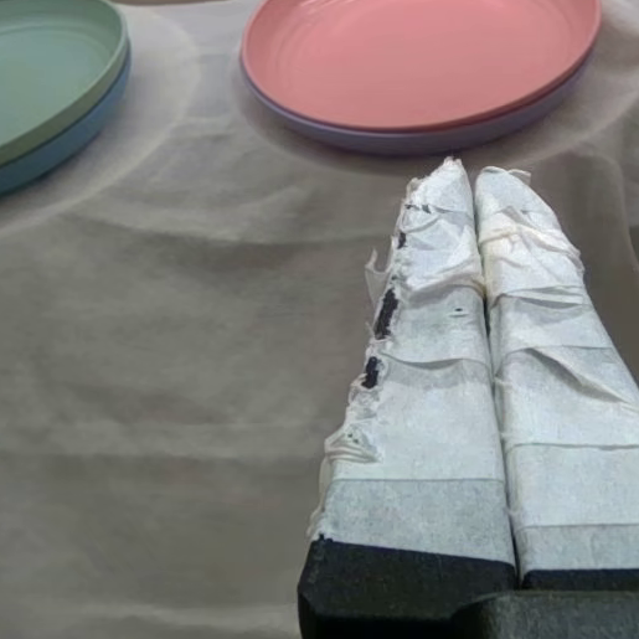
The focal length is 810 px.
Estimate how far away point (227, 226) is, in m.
0.394
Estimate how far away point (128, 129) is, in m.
0.442
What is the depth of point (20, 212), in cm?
40.2
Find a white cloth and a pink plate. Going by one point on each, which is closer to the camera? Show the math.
White cloth: pixel (25, 381), depth ≈ 37.2 cm
Pink plate: pixel (433, 25), depth ≈ 48.1 cm
Comparison: 37.2 < 48.1
Closer to the camera: white cloth
